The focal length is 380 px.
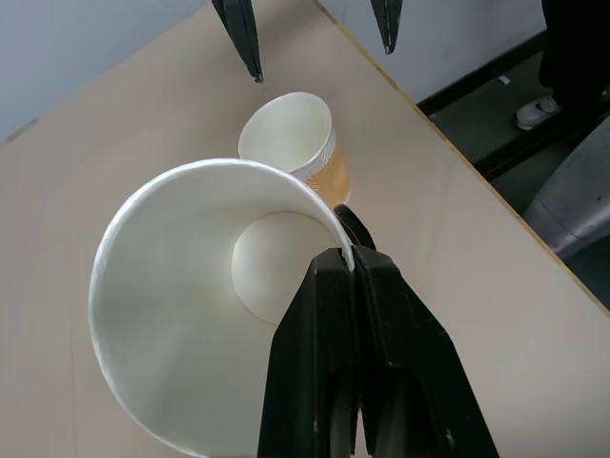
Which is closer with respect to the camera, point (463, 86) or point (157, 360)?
point (157, 360)

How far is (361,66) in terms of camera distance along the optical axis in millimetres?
375

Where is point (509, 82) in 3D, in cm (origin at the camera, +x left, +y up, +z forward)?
(-58.5, 42.7, 106.0)

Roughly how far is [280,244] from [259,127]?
0.505ft

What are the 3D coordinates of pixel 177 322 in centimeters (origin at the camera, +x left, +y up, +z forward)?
(4.2, -3.0, 12.3)

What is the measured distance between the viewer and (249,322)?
0.15 meters

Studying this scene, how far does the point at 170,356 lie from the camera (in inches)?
4.25

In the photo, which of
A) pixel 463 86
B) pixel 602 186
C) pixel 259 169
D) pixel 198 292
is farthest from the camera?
pixel 463 86

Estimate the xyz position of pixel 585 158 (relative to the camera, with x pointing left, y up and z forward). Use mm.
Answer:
(-285, 74, 375)

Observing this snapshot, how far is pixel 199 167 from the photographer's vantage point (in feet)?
0.28

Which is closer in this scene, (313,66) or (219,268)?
(219,268)

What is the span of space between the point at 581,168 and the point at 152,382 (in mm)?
443

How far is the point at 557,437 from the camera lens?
0.21 m

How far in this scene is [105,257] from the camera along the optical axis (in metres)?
0.09

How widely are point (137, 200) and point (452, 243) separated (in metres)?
0.24

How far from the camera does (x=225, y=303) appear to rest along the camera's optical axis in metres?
0.15

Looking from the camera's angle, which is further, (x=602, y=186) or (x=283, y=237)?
(x=602, y=186)

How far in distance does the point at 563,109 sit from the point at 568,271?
891mm

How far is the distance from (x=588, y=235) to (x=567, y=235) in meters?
0.02

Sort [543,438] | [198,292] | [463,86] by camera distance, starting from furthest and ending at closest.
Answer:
[463,86], [543,438], [198,292]

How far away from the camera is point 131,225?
9.2cm

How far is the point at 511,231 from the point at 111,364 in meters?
0.26

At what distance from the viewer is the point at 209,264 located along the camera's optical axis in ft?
0.48
